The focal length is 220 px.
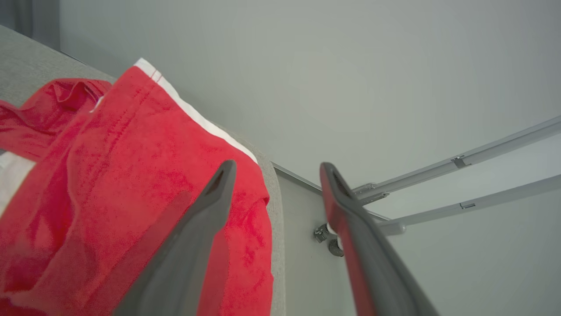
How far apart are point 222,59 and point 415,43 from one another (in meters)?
0.380

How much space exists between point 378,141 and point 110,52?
0.685 meters

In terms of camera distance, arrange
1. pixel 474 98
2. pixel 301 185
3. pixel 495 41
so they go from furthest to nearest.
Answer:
pixel 301 185 > pixel 474 98 > pixel 495 41

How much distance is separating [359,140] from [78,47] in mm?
707

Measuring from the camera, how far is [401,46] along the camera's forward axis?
41.0cm

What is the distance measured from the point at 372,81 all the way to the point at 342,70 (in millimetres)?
80

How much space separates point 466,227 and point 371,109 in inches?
23.11

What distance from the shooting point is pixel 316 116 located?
568 mm

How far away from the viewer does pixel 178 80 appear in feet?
1.610

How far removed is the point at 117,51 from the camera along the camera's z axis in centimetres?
43.3

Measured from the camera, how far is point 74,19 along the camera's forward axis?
38.0cm

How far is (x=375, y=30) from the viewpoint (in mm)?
388

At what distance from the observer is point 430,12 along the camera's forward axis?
35.8 cm

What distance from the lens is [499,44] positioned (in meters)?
0.368

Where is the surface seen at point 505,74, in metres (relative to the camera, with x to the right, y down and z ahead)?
(0.441, -0.156, 0.399)

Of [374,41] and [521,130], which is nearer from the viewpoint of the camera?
[374,41]

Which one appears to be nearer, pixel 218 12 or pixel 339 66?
pixel 218 12

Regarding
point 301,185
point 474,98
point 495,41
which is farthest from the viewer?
point 301,185

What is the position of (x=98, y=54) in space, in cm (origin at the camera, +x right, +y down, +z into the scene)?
(-38.3, -21.2, 43.9)

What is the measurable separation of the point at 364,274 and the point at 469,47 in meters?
0.528

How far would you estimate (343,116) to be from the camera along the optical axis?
565 millimetres

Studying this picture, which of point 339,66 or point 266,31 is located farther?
point 339,66

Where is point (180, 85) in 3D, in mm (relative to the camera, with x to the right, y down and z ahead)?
(-232, -162, 501)
